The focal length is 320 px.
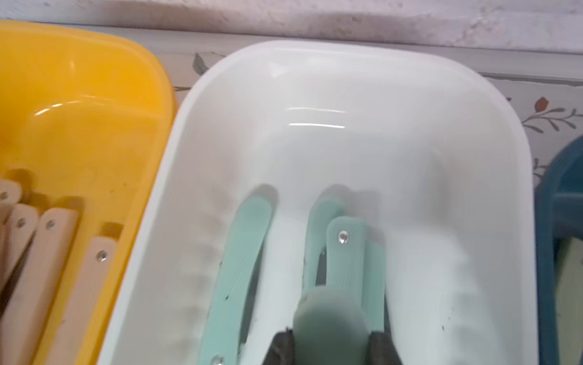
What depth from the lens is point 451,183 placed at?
186mm

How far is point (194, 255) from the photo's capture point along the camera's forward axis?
18.4 cm

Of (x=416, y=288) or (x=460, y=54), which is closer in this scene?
(x=416, y=288)

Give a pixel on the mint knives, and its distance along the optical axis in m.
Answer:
(235, 281), 0.195 m

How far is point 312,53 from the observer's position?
16.8 cm

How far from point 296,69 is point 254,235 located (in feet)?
0.306

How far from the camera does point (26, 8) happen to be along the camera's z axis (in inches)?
12.30

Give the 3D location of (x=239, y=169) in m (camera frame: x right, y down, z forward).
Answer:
(-0.032, -0.008, 0.214)

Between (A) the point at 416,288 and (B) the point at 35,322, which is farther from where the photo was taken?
(B) the point at 35,322

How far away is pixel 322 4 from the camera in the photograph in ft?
0.792

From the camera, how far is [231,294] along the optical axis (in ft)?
0.634

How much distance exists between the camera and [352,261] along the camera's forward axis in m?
0.177

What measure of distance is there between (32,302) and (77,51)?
140mm

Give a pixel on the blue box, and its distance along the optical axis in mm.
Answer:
(575,146), 128 mm

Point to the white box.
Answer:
(519,165)

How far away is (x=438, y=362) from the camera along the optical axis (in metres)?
0.170

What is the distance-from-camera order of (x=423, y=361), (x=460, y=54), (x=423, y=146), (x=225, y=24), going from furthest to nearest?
(x=225, y=24) → (x=460, y=54) → (x=423, y=146) → (x=423, y=361)

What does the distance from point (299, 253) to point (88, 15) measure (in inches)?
10.79

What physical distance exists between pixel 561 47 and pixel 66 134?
1.227 feet

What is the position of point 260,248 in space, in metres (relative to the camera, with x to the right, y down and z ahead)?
(-0.017, 0.036, 0.200)
